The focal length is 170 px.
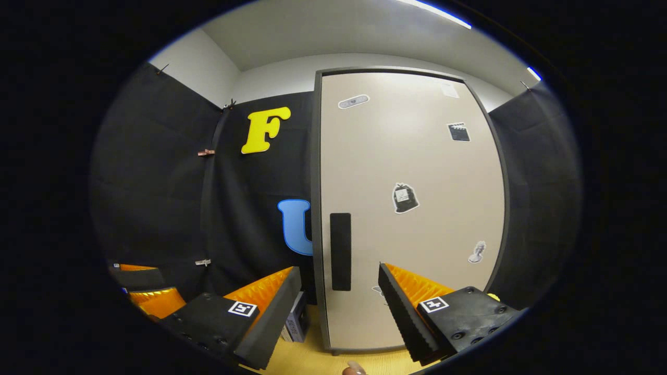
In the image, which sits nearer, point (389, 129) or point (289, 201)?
point (389, 129)

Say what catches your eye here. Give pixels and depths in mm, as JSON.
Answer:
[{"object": "cabinet door", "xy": [411, 208], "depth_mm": 249}]

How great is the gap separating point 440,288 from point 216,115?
51.40 inches

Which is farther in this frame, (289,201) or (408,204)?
(289,201)

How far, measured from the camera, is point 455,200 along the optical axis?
23.3cm

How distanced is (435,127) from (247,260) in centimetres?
95.0

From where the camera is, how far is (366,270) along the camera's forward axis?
9.92 inches

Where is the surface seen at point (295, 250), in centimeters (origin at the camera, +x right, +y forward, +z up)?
(-17.5, 69.6, -30.2)

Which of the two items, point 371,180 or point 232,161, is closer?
point 371,180

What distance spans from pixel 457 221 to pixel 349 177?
212 mm

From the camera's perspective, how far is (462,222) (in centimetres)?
22.7

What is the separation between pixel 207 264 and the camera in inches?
26.13

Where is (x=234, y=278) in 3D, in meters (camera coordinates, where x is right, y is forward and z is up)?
(-0.563, 0.692, -0.551)

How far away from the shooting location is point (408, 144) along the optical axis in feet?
0.85

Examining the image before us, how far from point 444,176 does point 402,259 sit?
17.5 centimetres

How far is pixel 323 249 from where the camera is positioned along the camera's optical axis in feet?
0.88

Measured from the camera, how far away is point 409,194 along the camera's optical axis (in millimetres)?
251

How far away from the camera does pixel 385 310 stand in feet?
0.77
